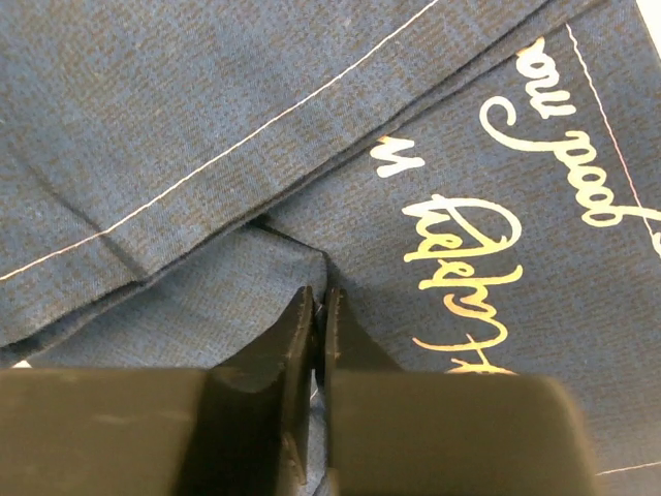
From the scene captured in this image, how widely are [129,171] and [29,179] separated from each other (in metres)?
0.04

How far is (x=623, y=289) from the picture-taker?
0.409ft

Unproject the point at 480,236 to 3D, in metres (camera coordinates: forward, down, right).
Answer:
(0.128, -0.003, 0.045)

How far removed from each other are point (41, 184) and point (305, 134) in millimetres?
94

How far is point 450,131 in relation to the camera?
0.398 ft

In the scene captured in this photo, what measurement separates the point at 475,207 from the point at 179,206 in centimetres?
9.3

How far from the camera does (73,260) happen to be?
138mm

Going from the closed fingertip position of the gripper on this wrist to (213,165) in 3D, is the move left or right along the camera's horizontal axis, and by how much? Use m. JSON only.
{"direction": "left", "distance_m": 0.033}

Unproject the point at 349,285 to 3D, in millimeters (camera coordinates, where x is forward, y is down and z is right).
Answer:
(137, 14, 3)

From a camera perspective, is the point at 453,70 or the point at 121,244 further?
the point at 121,244

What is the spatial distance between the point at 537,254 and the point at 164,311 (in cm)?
13.2

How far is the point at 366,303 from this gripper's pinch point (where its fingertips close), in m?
0.02

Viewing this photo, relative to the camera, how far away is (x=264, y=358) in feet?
0.27

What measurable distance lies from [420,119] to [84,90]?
10.5 cm

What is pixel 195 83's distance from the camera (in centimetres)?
12.2

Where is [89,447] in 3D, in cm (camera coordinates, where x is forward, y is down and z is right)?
(3.0, 1.5, -1.9)

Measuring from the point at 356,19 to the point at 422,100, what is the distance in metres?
0.03

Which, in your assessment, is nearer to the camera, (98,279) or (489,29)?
(489,29)

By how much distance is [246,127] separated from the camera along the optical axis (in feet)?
0.40

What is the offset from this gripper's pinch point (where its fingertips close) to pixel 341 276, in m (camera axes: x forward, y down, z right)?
(-0.012, -0.009, 0.006)

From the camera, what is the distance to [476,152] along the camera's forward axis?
0.12 metres

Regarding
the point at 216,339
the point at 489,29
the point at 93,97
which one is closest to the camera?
the point at 489,29

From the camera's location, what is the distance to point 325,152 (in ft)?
0.39

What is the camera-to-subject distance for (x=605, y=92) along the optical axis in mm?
111

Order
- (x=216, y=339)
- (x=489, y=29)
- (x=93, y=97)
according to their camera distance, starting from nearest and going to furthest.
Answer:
(x=489, y=29)
(x=93, y=97)
(x=216, y=339)

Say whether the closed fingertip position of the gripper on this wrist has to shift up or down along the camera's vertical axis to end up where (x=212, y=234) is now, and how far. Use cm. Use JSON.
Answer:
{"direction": "up", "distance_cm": 2.3}
